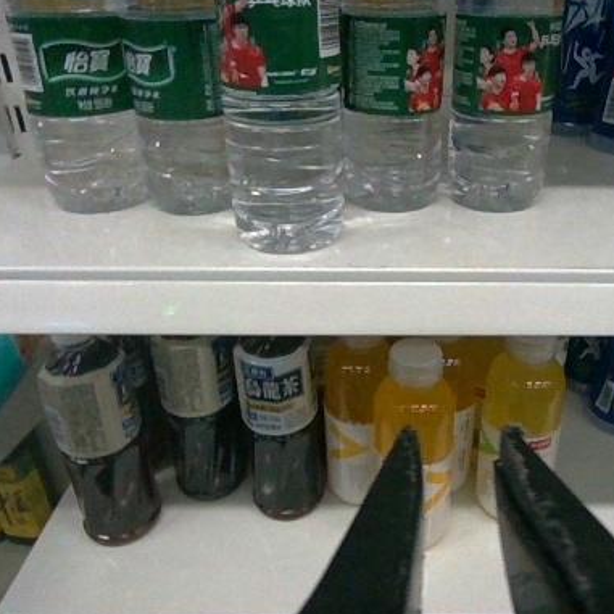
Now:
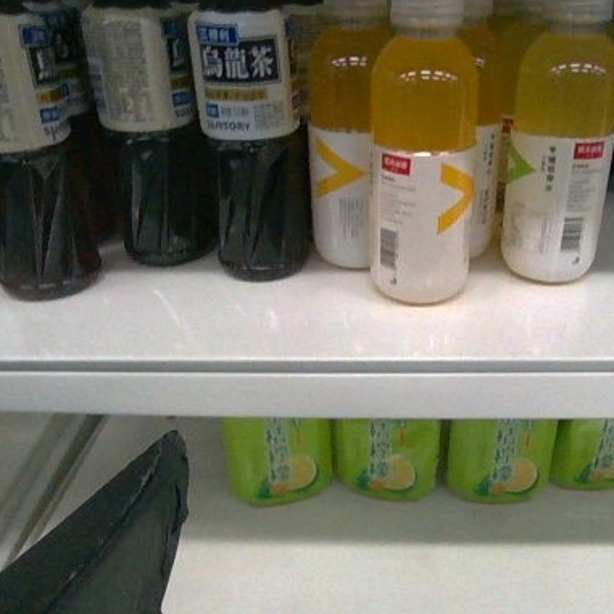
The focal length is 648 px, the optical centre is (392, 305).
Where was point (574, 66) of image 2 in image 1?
[528, 383]
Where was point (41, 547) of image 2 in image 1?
on the gripper
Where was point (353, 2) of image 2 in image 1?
[360, 341]
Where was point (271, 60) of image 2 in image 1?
[297, 383]
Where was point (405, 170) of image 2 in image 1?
hidden
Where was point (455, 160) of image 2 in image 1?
[437, 467]
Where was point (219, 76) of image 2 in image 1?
[258, 396]
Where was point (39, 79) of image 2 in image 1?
[123, 402]
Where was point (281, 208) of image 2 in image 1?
[303, 472]
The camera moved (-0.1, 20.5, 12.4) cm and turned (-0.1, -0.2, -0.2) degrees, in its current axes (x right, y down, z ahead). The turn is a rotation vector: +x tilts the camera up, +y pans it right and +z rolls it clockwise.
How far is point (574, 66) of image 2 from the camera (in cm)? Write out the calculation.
In image 1: (528, 383)
Lens distortion: small
Corrected for the turn = (528, 383) rotated by (0.1, 0.2, 0.2) degrees = (530, 382)
Disparity in y = 382 - 66 = 316 px
Pixels from centre = 382 - 305 = 77 px
Depth = (focal length × move down - pixels from centre × move ahead) / disparity = (648 × 20.5 - 77 × 12.4) / 316 = (13284 - 954.8) / 316 = 12329.2 / 316 = 39.0 cm
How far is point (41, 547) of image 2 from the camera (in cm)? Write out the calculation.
In image 1: it moves with the camera, so can't triangulate
Depth by eye ≈ 7.5 cm
